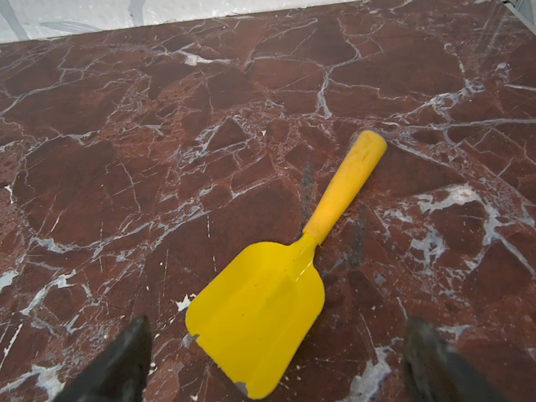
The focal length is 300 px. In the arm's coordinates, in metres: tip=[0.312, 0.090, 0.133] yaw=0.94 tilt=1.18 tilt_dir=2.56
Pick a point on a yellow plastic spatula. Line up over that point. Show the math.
Yellow plastic spatula: at (343, 193)
Going straight down, the gripper lands at: (294, 382)
Error right in the picture ≈ 0.046 m
Error up in the picture ≈ 0.113 m
Picture right, in the arm's axes = (cos(yaw), sin(yaw)) = (cos(0.94), sin(0.94)) = (0.590, 0.808)
Picture up, in the arm's axes = (-sin(yaw), cos(yaw)) = (-0.808, 0.590)
Move = error right × picture right + error up × picture up = 0.046 × (0.590, 0.808) + 0.113 × (-0.808, 0.590) = (-0.064, 0.104) m
Goal = tip + move = (0.312, 0.090) + (-0.064, 0.104) = (0.248, 0.194) m
Distance to move = √((-0.064)² + 0.104²) = 0.122 m
Lined up before the move (within 0.02 m)? 0.122 ≥ 0.02, so no
